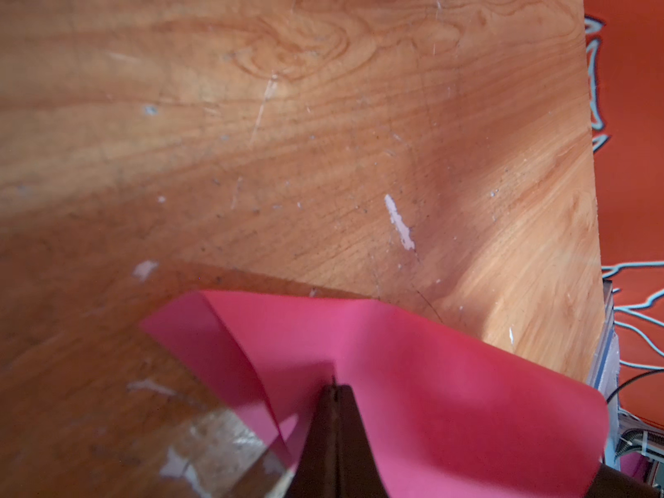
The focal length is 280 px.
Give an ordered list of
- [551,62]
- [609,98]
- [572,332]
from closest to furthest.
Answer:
[551,62], [572,332], [609,98]

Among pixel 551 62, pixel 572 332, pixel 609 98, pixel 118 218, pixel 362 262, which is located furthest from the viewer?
pixel 609 98

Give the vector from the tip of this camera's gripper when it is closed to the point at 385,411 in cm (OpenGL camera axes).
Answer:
(2.0, -0.8, -0.9)

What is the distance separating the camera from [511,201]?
193 millimetres

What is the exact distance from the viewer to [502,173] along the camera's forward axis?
183 millimetres

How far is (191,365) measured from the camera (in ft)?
0.23

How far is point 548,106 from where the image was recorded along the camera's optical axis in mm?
239

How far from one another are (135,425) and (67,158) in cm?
5.5

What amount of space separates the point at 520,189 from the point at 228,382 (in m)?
0.22

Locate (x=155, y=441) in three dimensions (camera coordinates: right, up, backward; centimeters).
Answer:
(-4.1, -4.2, -6.6)

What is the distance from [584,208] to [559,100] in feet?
0.45

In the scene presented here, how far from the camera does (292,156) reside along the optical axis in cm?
8.6

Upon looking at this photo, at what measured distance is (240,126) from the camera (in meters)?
0.08

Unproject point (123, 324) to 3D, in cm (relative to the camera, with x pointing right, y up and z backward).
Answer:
(-4.6, -1.5, -6.1)

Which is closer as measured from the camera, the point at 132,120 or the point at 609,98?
the point at 132,120

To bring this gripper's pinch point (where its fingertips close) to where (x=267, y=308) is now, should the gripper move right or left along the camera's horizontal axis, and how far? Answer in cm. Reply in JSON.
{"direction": "left", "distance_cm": 1.9}

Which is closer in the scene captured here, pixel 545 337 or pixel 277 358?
pixel 277 358

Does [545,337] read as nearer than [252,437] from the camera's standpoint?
No

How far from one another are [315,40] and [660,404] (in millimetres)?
771

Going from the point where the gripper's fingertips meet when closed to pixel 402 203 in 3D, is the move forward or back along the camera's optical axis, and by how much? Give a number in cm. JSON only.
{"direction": "forward", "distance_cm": 2.4}

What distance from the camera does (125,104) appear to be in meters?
0.06

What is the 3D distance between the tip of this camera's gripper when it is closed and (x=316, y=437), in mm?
25

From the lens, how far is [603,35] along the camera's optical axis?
0.36 meters

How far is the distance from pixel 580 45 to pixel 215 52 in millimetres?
410

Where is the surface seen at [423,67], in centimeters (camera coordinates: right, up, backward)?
(4.2, 7.9, -12.7)

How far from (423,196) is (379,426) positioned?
9.1 centimetres

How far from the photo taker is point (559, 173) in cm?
26.2
